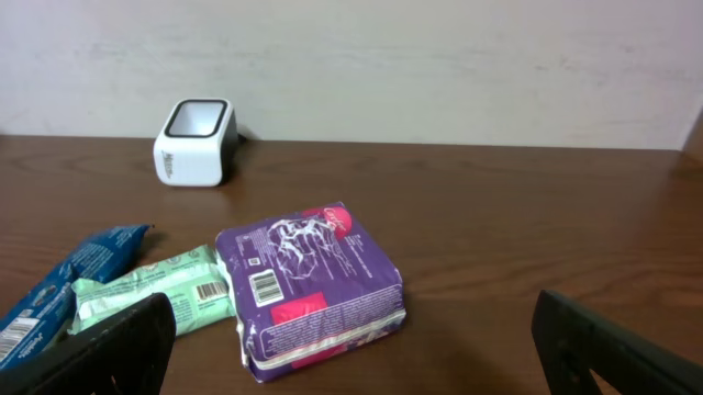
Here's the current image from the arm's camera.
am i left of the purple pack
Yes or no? No
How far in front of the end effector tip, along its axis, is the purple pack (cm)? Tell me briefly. Something like 13.3 centimetres.
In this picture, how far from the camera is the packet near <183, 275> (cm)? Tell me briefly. 29.0 centimetres.
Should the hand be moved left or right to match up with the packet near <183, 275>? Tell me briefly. Looks like left.
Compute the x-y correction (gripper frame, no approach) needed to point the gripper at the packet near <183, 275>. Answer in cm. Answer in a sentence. It's 13.5 centimetres to the left and 10.9 centimetres down.
